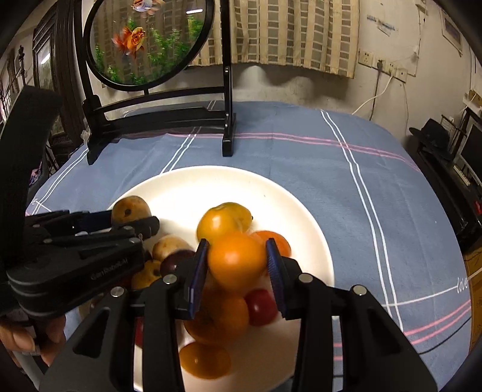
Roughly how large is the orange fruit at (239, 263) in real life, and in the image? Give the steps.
Actual size ≈ 3.5 cm
Edges: (216, 240), (257, 281)
Size in pixels = sqrt((257 - 216)^2 + (281 - 240)^2) = 58 px
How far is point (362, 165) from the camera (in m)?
0.26
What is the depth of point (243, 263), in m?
0.10
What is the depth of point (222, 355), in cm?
9.4
